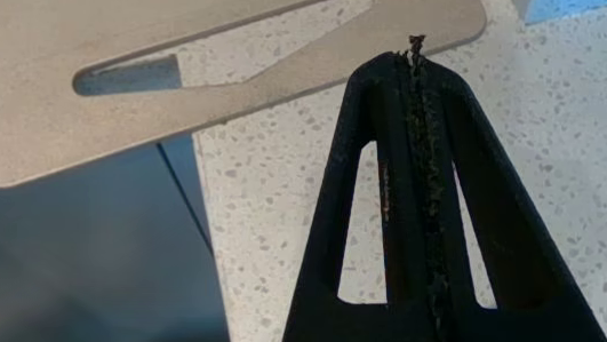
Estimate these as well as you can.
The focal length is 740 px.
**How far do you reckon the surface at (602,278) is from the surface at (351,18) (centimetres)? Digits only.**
16.6

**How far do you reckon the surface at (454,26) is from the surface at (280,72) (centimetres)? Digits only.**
8.8

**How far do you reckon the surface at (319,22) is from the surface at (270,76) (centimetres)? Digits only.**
4.0

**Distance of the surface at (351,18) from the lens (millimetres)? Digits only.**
359

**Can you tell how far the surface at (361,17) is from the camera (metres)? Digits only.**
0.359

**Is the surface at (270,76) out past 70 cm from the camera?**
no

